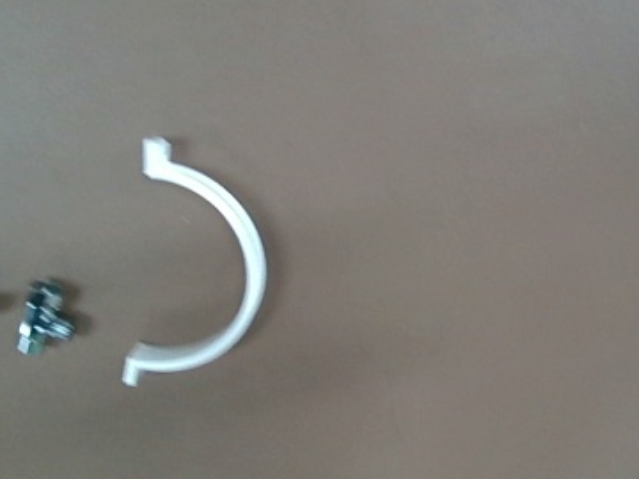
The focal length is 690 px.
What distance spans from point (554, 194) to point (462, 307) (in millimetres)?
113

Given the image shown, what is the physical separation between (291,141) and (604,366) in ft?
0.994

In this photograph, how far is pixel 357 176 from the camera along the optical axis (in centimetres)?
51.3

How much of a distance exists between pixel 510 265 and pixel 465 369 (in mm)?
94

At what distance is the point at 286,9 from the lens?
49.0 centimetres

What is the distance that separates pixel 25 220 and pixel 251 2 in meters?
0.238

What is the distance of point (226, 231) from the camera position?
0.537m

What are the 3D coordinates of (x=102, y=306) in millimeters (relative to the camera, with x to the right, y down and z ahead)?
(-168, 53, 565)

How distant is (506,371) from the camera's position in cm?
53.8

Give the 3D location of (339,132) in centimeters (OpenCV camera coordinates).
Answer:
(1.6, -7.8, 50.7)

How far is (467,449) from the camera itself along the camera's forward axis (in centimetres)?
56.0

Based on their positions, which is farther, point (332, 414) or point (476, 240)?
point (332, 414)

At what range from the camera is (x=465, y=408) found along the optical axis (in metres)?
0.550

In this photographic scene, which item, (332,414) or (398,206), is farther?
(332,414)

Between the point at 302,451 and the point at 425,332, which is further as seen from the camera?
the point at 302,451

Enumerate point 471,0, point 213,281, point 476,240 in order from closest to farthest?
point 471,0 < point 476,240 < point 213,281

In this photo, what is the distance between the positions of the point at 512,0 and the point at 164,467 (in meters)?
0.463

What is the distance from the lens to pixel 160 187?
534 mm

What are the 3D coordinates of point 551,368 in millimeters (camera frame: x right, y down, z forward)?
(186, 104, 532)

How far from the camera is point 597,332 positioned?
1.706 ft

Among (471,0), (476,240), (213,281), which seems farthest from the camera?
(213,281)

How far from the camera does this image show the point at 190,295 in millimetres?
554

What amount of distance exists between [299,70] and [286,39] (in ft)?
0.072
